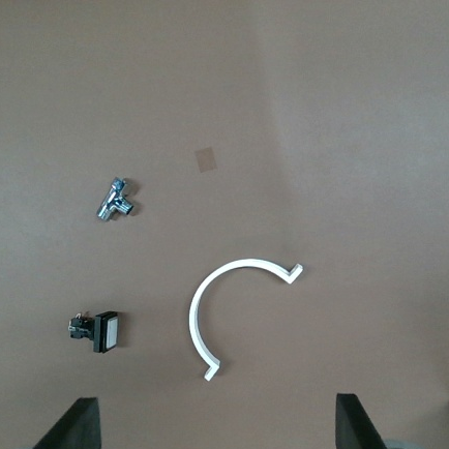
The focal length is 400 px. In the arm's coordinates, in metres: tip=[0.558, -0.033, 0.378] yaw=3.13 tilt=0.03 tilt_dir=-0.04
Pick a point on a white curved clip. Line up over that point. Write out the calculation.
White curved clip: at (247, 263)
Going straight down, the gripper lands at: (246, 274)
Gap right in the image ≈ 0.003 m
Gap up in the image ≈ 0.016 m
Image right, in the arm's axes = (cos(yaw), sin(yaw)) = (cos(3.13), sin(3.13)) = (-1.000, 0.012)
Image up, in the arm's axes = (-sin(yaw), cos(yaw)) = (-0.012, -1.000)
Move = gap right · image right + gap up · image up = 0.003 · (-1.000, 0.012) + 0.016 · (-0.012, -1.000) = (-0.003, -0.016) m
Goal = tip + move = (0.558, -0.033) + (-0.003, -0.016) = (0.555, -0.049) m
Distance to move = √((-0.003)² + (-0.016)²) = 0.016 m
Lined up to begin with (within 0.02 m)? 0.016 < 0.02, so yes
